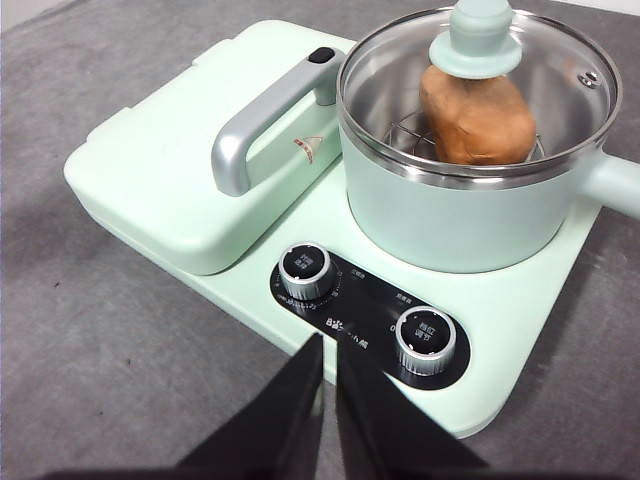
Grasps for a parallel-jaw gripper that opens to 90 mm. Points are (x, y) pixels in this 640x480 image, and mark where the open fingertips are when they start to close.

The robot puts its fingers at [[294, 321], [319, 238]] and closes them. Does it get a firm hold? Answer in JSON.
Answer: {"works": false, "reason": "blocked"}

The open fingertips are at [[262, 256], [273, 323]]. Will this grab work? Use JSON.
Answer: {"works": false, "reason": "slips"}

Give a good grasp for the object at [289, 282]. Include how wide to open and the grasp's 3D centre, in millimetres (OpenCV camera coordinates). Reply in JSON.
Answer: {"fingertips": [[268, 258], [350, 297]], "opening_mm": 64, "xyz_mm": [-13, 25, 294]}

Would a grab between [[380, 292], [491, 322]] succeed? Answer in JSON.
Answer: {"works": false, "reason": "slips"}

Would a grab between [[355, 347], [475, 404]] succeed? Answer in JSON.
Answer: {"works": false, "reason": "slips"}

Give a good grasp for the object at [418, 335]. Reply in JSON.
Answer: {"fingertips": [[377, 332], [472, 355]]}

